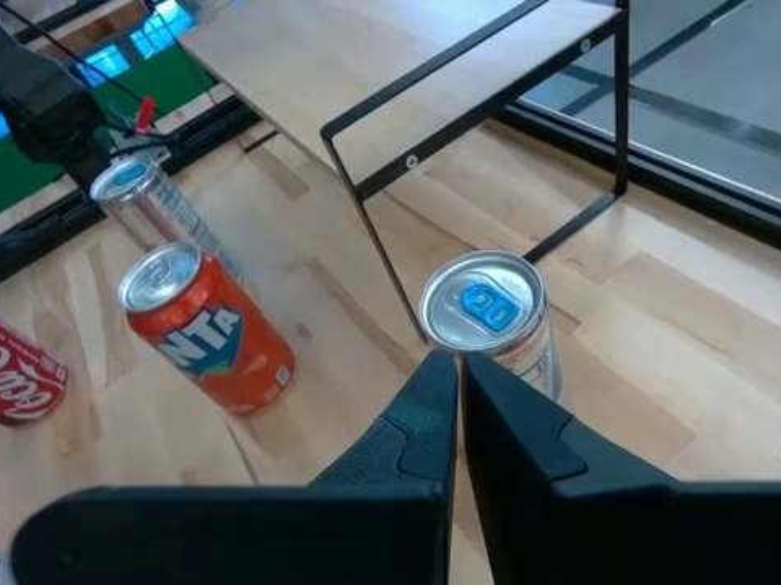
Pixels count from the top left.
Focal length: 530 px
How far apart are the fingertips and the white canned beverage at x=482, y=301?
About 10.6cm from the white canned beverage at x=482, y=301.

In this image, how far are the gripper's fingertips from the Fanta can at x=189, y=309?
Something like 24.1cm.

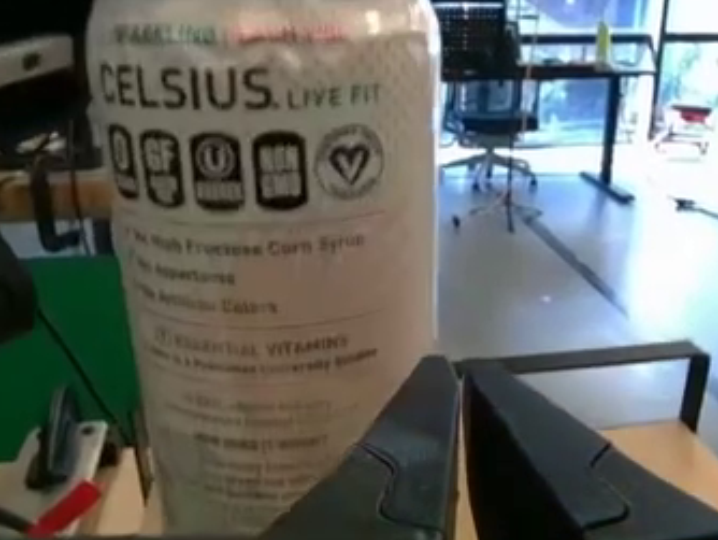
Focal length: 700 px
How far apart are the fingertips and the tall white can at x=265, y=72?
About 5.7cm from the tall white can at x=265, y=72.

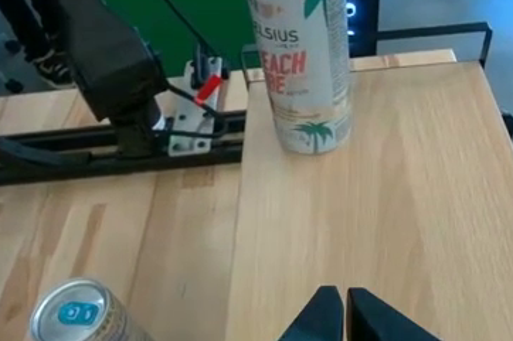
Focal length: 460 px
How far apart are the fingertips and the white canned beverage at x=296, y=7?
About 20.2cm from the white canned beverage at x=296, y=7.

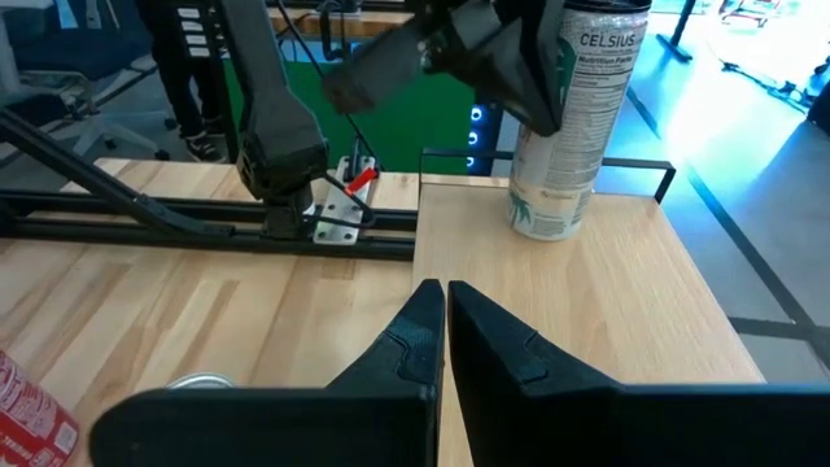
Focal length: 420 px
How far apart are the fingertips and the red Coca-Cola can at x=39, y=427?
About 35.1cm from the red Coca-Cola can at x=39, y=427.

